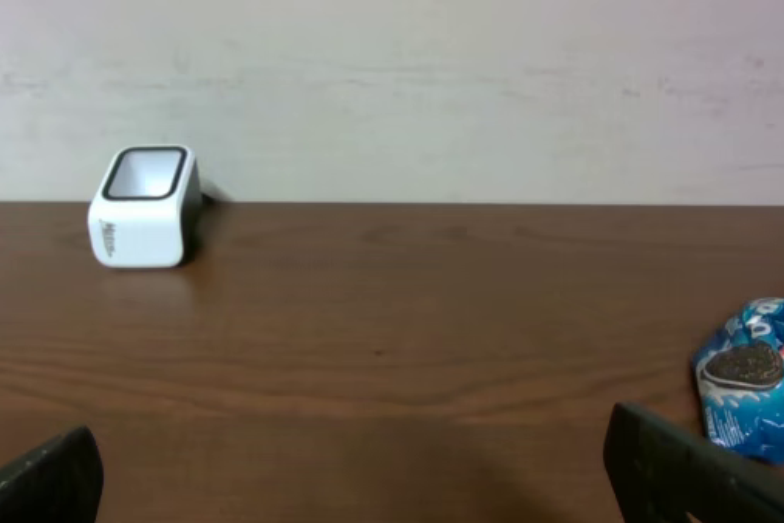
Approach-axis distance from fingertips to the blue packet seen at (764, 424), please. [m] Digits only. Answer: 0.148
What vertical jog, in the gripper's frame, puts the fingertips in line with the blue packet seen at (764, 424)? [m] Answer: down 0.120
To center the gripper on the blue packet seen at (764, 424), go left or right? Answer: right
